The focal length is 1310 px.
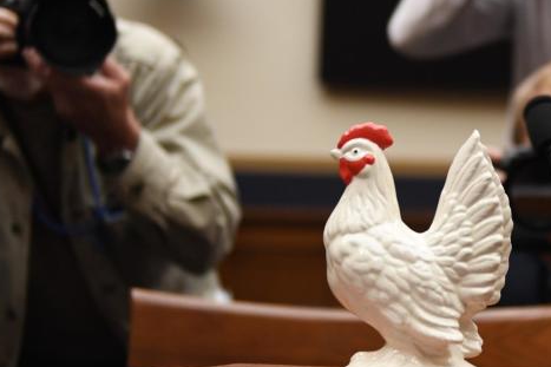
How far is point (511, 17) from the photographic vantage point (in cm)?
230

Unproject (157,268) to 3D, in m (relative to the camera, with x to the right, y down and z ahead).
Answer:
(-0.16, 0.11, 1.78)

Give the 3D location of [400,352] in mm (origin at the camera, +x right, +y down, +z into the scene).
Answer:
(82, 110, 856)

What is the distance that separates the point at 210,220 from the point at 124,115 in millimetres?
186

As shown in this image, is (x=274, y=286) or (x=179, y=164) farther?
(x=274, y=286)

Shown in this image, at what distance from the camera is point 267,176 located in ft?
12.2

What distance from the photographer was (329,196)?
3.68m

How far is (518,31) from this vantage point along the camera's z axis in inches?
88.9

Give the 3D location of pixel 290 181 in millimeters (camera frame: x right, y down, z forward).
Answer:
(44, -7, 3702)

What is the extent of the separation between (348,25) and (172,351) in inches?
97.1

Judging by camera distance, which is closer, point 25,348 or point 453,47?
point 25,348

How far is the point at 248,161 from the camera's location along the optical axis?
372 cm

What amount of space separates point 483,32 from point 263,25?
5.09 feet

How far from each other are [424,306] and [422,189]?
9.10 ft

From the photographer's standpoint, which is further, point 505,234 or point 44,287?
point 44,287

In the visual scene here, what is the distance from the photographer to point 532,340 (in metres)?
1.18

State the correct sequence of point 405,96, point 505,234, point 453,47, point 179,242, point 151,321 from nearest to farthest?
point 505,234 → point 151,321 → point 179,242 → point 453,47 → point 405,96

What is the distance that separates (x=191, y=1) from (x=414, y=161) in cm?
80

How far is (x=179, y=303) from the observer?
1282mm

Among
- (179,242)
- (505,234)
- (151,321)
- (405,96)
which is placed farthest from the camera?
(405,96)

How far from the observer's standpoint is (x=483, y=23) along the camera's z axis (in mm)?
2253

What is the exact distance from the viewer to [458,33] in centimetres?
223

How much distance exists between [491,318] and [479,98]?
8.11 ft
